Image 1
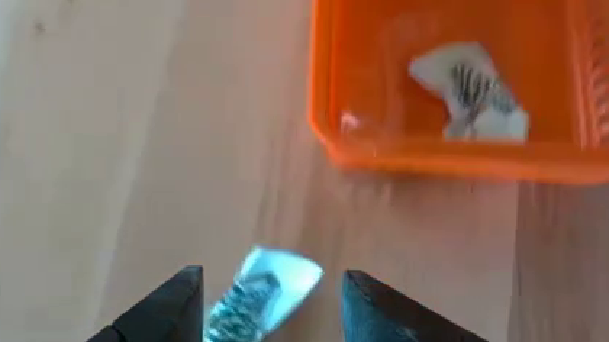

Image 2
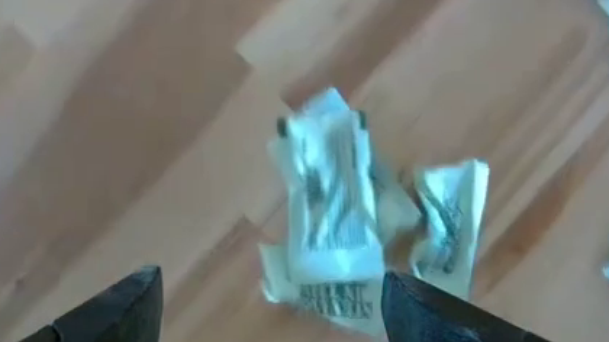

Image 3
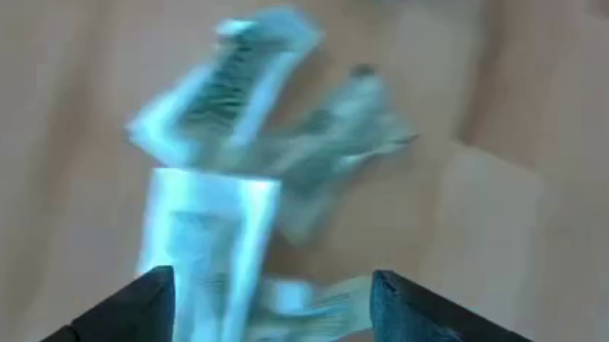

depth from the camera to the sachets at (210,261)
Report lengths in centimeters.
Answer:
14.0 cm
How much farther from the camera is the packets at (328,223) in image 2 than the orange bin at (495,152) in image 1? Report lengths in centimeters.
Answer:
5.1 cm
